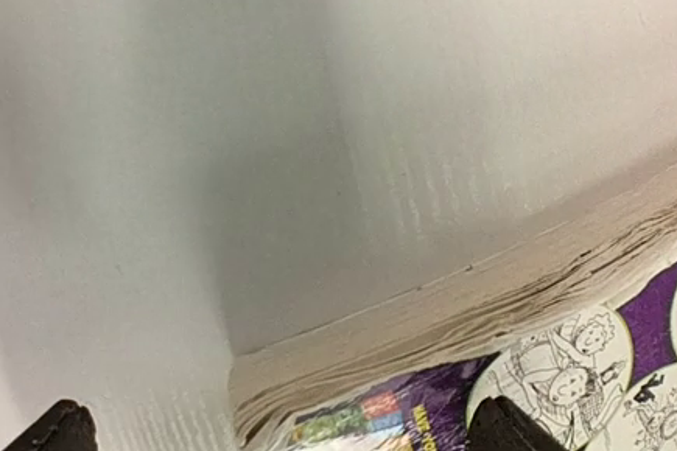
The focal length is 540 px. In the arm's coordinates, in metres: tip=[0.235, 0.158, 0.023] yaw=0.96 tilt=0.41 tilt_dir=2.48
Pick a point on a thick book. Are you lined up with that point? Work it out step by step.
Thick book: at (663, 388)
Going straight down, the gripper lands at: (298, 420)
Error right in the image ≈ 0.090 m
Error up in the image ≈ -0.007 m (measured in the arm's xy plane; from this camera angle, the point appears above the landing spot)
Image right, in the arm's axes = (cos(yaw), sin(yaw)) = (cos(0.96), sin(0.96)) = (0.574, 0.819)
Image up, in the arm's axes = (-sin(yaw), cos(yaw)) = (-0.819, 0.574)
Move = error right × image right + error up × image up = 0.090 × (0.574, 0.819) + (-0.007) × (-0.819, 0.574) = (0.057, 0.070) m
Goal = tip + move = (0.235, 0.158) + (0.057, 0.070) = (0.292, 0.228) m
Distance to move = √(0.057² + 0.070²) = 0.090 m
Lined up (within 0.02 m)? 0.090 ≥ 0.02, so no
